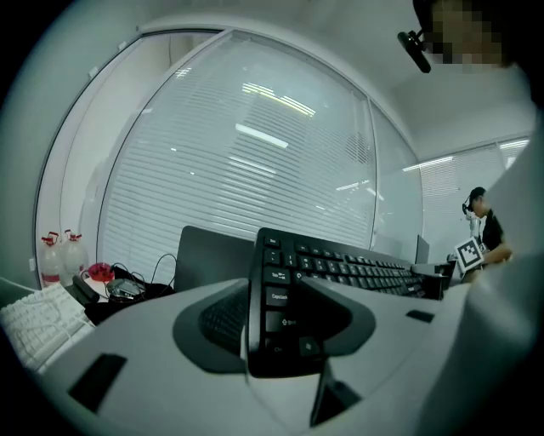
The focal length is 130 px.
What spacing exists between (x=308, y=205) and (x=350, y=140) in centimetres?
50.1

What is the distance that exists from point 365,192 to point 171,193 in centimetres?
85.4

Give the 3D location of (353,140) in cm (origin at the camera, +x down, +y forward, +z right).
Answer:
(-43.6, 59.1, 45.8)

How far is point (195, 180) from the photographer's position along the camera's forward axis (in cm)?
34.7

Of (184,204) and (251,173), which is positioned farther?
(251,173)

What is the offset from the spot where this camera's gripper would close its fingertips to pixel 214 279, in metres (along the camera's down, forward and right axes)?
(0.129, 0.227, -0.177)

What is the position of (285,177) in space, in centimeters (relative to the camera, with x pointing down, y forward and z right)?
(-14.3, 44.3, 4.6)

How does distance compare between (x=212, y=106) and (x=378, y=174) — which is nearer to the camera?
(x=212, y=106)

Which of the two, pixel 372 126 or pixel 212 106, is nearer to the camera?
pixel 212 106

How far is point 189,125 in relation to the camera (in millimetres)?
338

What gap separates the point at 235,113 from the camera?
39.0 centimetres

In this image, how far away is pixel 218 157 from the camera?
37.1 centimetres

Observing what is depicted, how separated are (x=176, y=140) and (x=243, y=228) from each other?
1.223 feet

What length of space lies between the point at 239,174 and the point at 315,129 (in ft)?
1.38

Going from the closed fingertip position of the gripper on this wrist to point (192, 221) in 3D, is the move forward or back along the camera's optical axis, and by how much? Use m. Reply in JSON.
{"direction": "forward", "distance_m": 0.231}

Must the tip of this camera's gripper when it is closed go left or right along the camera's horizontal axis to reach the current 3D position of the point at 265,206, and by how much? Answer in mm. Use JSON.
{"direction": "left", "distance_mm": 30}

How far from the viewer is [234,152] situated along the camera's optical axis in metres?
0.39

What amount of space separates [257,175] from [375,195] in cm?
68.3

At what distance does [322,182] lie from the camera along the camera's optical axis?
49.7 centimetres

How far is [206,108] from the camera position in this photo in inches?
13.96

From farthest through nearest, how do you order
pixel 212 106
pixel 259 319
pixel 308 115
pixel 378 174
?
pixel 378 174 → pixel 308 115 → pixel 212 106 → pixel 259 319

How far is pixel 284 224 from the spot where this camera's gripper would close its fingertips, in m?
0.33

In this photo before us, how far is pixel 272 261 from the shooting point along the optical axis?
0.12 meters

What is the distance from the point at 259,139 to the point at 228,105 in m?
0.20

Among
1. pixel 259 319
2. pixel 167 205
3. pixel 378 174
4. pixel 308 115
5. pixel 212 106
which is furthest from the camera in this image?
pixel 378 174

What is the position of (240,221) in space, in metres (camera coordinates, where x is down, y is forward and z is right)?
(0.013, 0.387, -0.096)

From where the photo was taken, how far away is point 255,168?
16.10 inches
